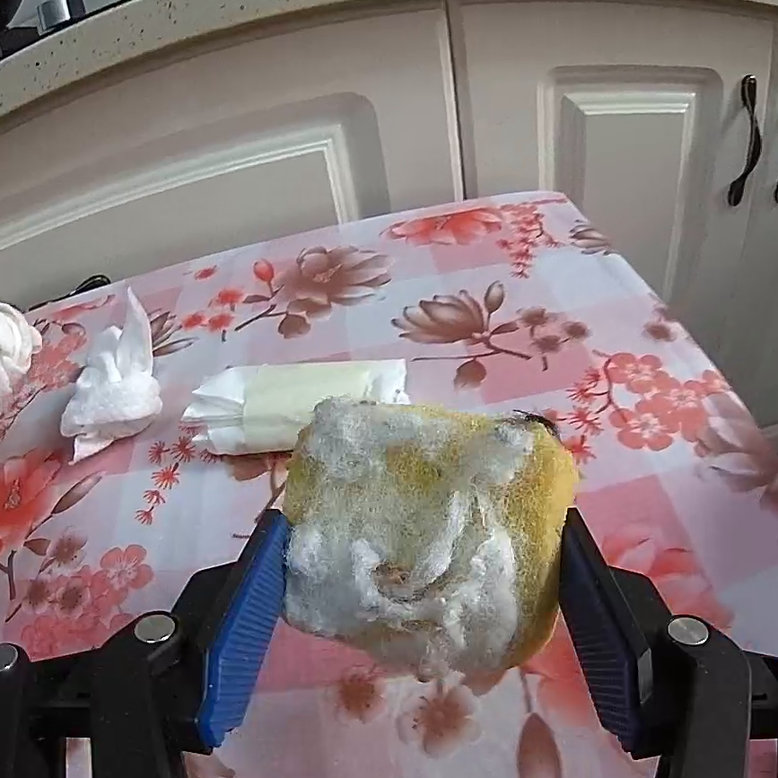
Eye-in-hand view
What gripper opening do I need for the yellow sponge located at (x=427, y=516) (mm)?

56 mm

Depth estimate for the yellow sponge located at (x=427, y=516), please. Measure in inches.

4.3 in

